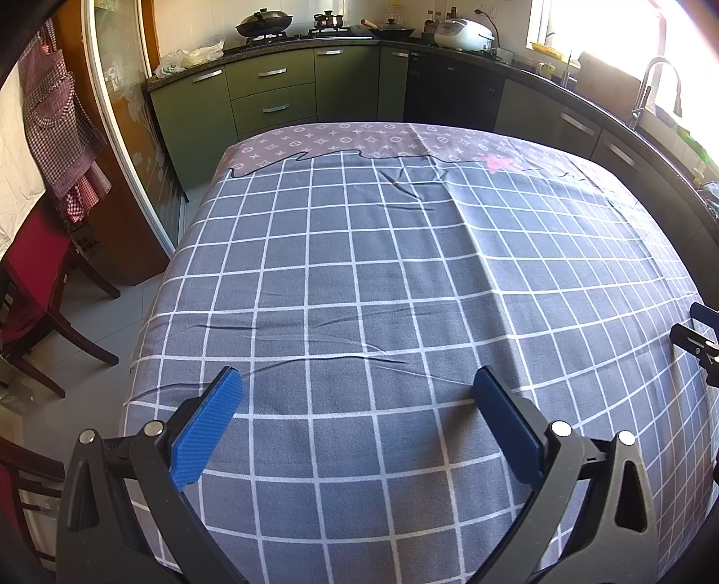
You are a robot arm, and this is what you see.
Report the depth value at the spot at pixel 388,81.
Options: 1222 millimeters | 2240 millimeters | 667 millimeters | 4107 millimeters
1222 millimeters
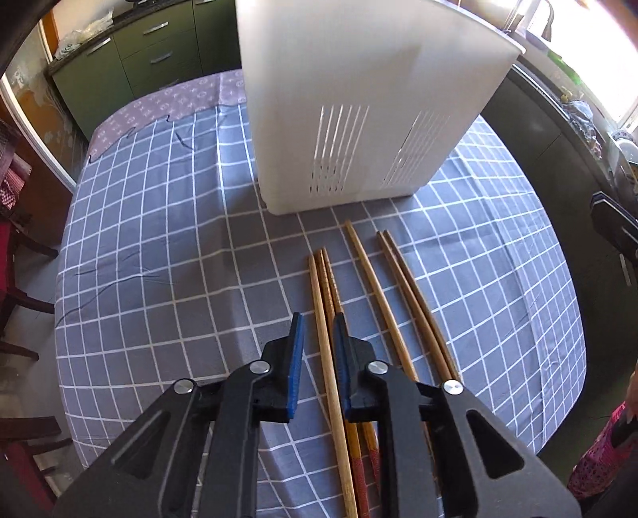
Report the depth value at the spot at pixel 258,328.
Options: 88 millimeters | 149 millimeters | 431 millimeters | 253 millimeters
149 millimeters
